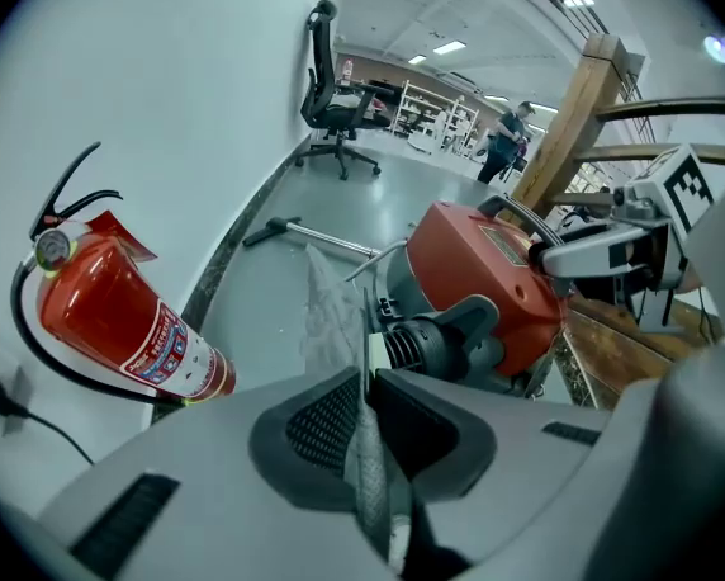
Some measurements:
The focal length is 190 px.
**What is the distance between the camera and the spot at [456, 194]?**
1619 millimetres

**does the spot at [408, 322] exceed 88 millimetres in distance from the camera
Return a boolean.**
true

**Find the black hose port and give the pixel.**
[436, 344]

